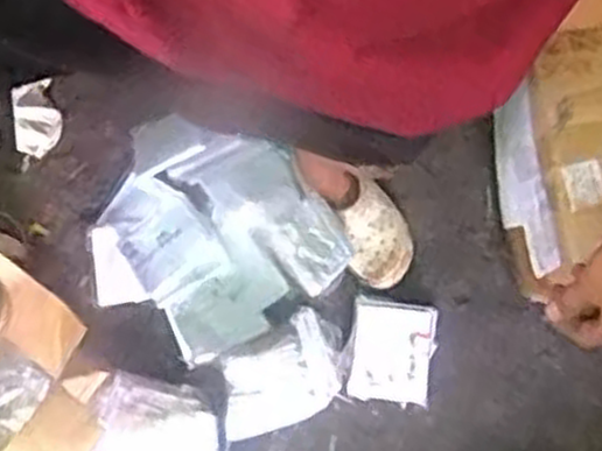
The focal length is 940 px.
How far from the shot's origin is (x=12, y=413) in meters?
1.175

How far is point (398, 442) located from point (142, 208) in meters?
0.517

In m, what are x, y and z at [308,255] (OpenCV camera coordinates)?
(0.011, 0.042, 1.310)

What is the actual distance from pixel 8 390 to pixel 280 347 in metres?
0.359

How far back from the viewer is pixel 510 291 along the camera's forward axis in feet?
4.694

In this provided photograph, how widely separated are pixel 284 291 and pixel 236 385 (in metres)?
0.154

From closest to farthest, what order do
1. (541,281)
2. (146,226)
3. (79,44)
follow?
(79,44), (541,281), (146,226)

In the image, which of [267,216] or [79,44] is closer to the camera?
[79,44]

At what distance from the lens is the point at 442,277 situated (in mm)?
1439

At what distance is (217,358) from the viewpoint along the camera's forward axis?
4.378 ft

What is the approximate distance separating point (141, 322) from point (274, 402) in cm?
27.1

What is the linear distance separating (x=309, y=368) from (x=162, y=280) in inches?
10.11

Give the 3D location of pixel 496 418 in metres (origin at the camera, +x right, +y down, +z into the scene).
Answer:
(0.288, 0.284, 1.398)

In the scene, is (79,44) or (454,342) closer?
(79,44)

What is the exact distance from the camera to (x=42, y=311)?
42.83 inches

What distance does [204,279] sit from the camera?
1387 mm

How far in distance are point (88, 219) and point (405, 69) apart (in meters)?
0.964

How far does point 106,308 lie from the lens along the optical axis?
144.0cm

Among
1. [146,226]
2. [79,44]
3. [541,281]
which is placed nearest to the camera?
[79,44]

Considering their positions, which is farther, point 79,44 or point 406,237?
point 406,237

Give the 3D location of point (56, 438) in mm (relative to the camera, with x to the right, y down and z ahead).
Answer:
(-278, 242, 1079)

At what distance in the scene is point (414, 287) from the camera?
142.4 centimetres

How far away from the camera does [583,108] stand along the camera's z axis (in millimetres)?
1149
